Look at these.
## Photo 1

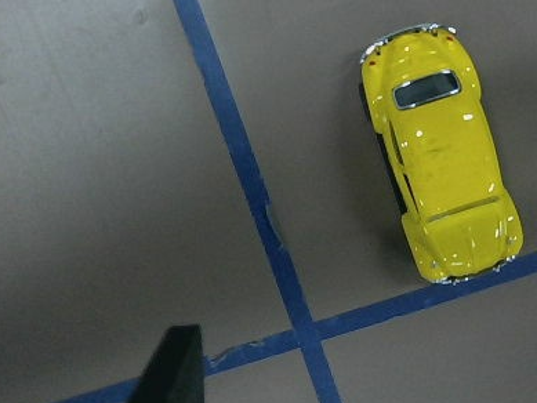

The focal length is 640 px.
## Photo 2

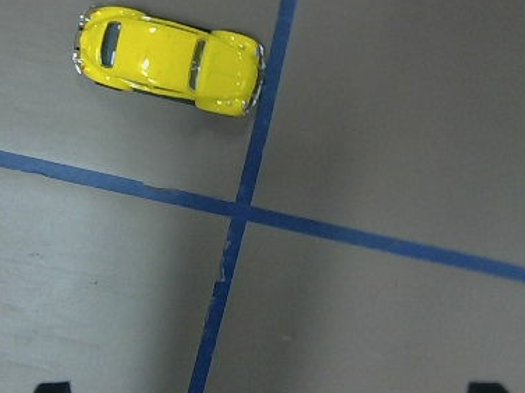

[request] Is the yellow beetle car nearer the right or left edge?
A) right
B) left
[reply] B
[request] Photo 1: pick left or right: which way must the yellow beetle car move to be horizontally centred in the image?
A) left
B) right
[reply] A
